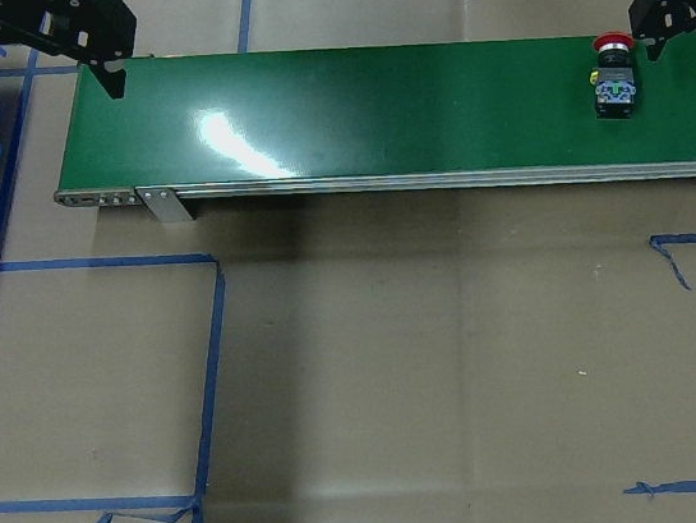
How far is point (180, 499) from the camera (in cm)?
79.8
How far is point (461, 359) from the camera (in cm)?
83.9
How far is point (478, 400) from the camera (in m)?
0.821
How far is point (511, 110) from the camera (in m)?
0.870
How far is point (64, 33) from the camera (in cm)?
52.4
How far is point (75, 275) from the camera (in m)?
0.897
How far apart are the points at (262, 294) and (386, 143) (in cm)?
19.2
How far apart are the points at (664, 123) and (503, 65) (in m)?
0.168
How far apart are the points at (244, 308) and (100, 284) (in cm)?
15.4
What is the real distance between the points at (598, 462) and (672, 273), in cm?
19.9
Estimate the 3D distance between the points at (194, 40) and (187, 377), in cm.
39.5
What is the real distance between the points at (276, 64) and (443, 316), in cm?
30.7
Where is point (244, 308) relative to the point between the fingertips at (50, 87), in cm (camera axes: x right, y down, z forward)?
6.4, 16.1, 28.3
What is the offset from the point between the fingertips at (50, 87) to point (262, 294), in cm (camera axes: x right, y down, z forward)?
8.0, 14.7, 29.0
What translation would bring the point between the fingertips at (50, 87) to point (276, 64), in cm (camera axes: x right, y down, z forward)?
8.9, -8.4, 31.4
